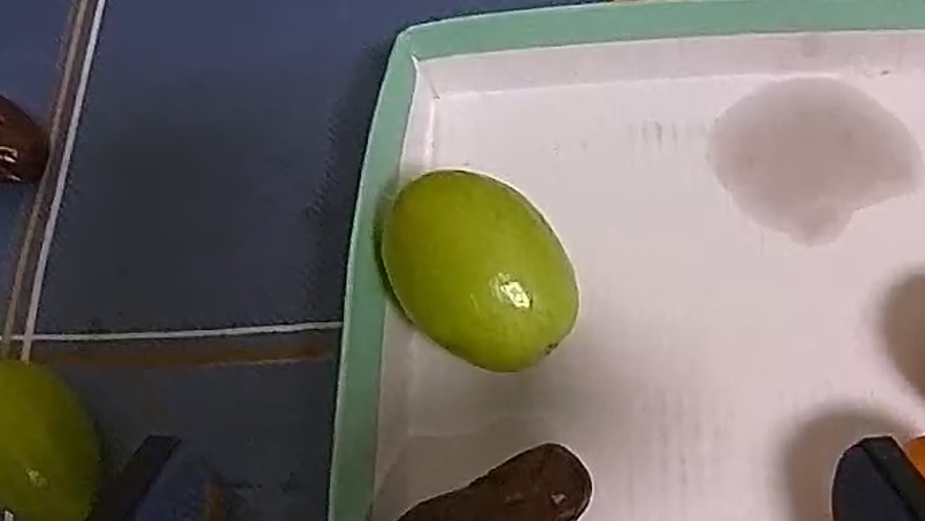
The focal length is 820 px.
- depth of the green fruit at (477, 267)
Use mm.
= 176
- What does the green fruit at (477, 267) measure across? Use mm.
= 49
